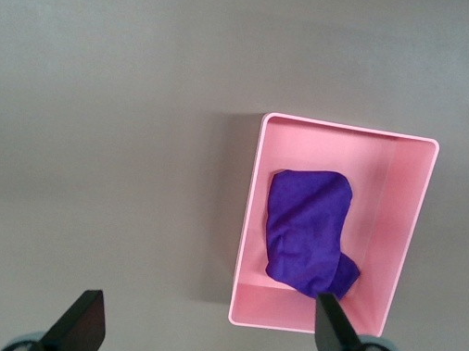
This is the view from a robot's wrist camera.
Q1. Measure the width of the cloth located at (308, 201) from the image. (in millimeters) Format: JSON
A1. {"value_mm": 122}

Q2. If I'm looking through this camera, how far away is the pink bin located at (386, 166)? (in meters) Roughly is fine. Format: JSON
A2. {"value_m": 0.59}

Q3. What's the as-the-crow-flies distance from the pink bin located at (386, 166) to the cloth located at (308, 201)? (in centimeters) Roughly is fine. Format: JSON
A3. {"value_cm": 14}

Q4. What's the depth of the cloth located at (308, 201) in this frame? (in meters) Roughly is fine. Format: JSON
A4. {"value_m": 0.58}

